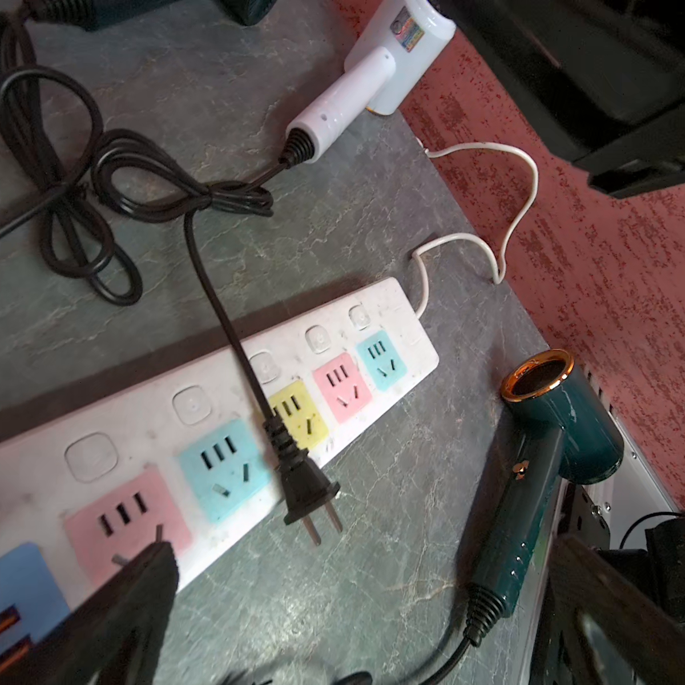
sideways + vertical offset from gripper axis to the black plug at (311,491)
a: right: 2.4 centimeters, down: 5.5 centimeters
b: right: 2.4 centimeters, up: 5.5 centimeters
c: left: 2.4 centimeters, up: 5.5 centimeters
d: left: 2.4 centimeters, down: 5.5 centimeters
d
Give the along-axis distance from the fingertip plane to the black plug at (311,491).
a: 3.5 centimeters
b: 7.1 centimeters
b
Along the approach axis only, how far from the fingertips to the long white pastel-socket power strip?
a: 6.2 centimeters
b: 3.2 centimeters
a
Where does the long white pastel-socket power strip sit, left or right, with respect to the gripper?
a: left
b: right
a
